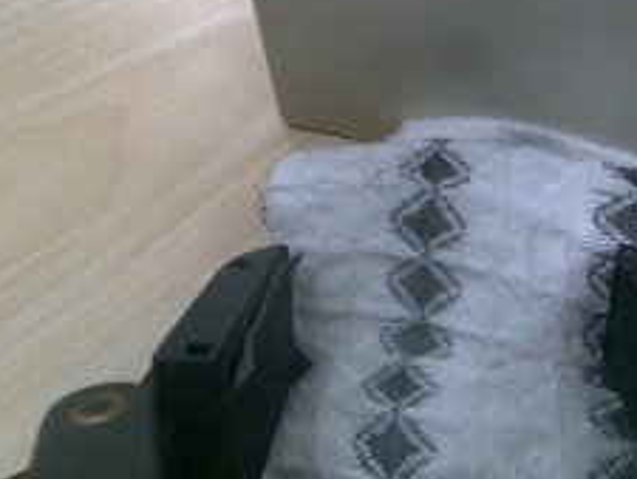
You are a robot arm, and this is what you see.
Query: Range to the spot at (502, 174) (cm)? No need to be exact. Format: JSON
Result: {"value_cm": 10}
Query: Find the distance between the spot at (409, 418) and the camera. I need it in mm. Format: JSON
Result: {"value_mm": 87}
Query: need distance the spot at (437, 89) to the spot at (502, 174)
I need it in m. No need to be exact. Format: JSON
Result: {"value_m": 0.02}
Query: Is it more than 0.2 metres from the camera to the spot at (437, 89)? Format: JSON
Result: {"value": false}
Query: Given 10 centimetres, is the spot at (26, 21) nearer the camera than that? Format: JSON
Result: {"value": false}
